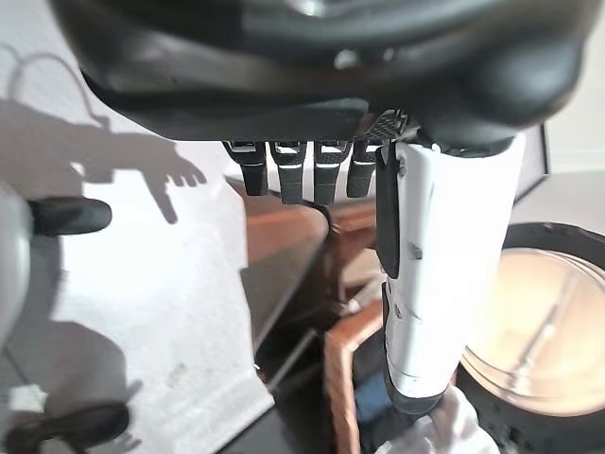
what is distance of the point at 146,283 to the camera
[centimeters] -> roughly 57.0 cm
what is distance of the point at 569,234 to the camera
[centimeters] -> roughly 55.7 cm
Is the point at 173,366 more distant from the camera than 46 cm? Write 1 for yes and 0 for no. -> 1
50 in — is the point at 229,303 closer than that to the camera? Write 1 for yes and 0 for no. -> 1
